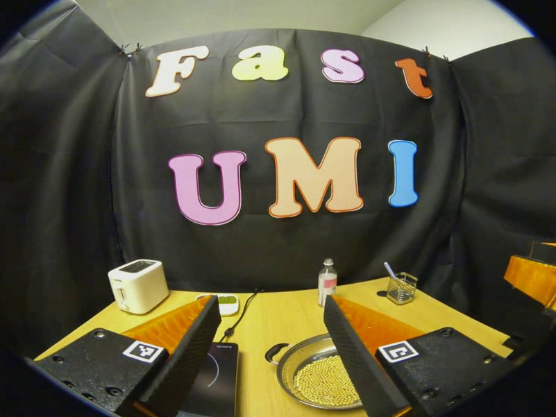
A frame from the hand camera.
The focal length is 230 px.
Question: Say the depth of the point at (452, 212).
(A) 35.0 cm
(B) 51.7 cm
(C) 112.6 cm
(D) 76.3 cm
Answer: D

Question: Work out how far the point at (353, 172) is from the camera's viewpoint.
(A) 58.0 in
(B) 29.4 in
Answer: B

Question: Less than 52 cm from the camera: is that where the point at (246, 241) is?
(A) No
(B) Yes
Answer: A

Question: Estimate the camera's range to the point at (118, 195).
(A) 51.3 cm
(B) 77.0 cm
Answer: B

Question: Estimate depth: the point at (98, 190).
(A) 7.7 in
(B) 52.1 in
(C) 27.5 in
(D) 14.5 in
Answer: C

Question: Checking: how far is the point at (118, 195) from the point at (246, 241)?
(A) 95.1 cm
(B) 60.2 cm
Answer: B

